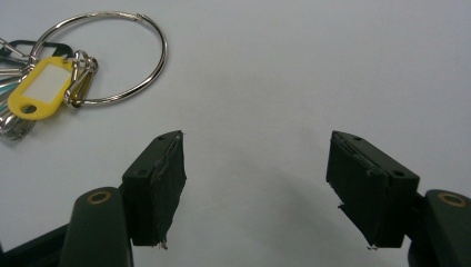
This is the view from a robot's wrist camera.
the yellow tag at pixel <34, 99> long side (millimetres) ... 45
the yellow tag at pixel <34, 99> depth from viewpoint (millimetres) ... 132
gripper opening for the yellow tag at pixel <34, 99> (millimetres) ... 25
